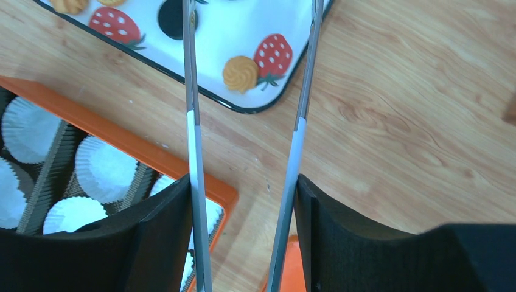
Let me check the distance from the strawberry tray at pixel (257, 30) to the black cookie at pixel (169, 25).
103 mm

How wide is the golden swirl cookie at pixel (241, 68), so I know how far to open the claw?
39 mm

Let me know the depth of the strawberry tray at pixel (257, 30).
298 mm

